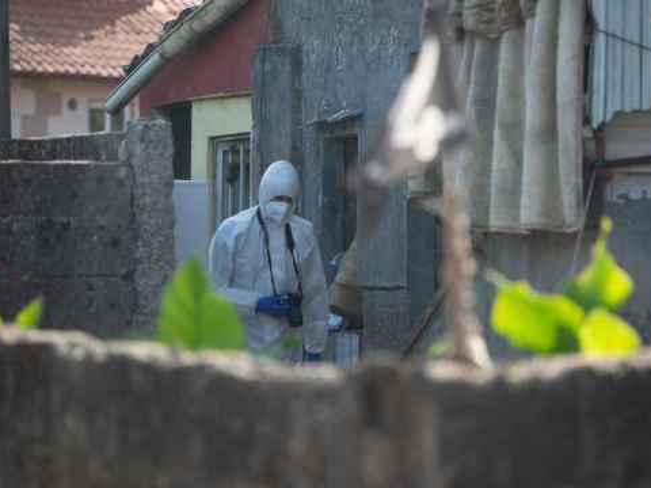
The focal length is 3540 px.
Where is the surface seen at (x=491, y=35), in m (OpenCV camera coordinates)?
(0.77, -0.96, 16.38)

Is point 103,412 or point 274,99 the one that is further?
point 274,99

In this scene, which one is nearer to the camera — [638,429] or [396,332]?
[638,429]

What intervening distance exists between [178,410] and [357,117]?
663 inches

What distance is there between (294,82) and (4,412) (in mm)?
17432

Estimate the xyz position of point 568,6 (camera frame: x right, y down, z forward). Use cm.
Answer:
(104, -102, 1510)

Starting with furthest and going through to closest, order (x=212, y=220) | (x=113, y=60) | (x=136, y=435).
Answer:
(x=113, y=60) > (x=212, y=220) > (x=136, y=435)

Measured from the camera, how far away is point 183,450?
712 centimetres

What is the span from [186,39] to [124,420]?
81.6ft

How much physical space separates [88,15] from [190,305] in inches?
1869

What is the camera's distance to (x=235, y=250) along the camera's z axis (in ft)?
58.7

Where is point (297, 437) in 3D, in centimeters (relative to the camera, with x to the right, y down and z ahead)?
(-5, 36, 656)

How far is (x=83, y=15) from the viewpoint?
55342 mm

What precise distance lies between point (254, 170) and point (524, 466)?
2032cm

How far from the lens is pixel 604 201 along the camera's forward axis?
15.5 meters

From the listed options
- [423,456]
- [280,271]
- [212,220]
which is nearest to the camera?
[423,456]

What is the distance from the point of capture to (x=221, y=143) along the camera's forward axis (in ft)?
107

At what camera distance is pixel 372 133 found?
23.4m

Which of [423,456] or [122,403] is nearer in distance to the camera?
[423,456]

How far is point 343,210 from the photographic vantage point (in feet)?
83.0

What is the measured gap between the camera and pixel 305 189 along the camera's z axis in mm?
25578

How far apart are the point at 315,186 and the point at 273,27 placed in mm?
2239

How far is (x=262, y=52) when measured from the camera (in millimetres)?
26094
